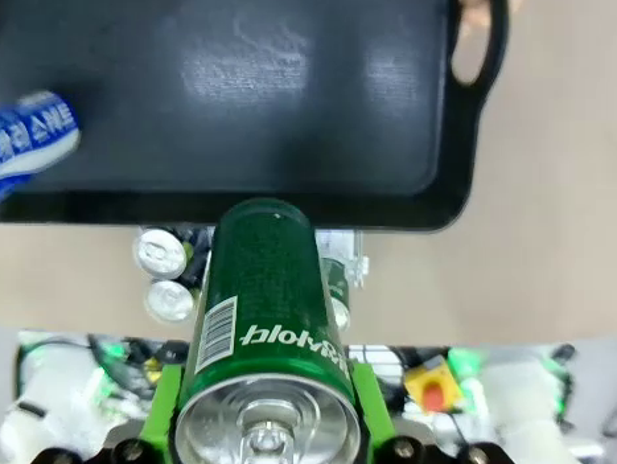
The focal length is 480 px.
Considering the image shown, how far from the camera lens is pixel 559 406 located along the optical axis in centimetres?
72.0

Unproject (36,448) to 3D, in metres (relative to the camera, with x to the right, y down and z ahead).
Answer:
(-0.430, 0.347, 0.625)

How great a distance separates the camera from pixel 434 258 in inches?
21.62

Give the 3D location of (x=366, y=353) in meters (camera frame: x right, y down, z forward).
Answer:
(0.100, 0.206, 0.796)

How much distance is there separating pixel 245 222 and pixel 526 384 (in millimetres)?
693

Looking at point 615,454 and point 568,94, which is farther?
point 615,454

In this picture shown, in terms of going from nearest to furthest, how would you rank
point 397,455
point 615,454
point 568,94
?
1. point 397,455
2. point 568,94
3. point 615,454

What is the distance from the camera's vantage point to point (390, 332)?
59.7 centimetres

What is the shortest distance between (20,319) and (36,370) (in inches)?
8.97

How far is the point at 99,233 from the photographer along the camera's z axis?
569mm

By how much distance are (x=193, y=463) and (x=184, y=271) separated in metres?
0.35

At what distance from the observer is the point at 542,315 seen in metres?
0.57

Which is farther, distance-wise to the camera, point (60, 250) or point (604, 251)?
point (60, 250)

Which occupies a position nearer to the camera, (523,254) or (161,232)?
(161,232)

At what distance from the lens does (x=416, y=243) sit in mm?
543

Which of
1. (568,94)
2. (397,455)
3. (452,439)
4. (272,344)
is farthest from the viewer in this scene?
(452,439)

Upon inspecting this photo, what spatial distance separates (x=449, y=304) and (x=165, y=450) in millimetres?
518

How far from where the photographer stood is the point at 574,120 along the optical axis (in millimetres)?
467

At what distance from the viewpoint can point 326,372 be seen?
0.11 m

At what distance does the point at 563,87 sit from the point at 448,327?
1.054 ft

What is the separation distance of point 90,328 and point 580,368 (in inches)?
71.40

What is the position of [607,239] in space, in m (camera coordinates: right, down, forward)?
(0.374, 0.009, 0.522)

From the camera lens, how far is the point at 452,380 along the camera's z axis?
0.73m
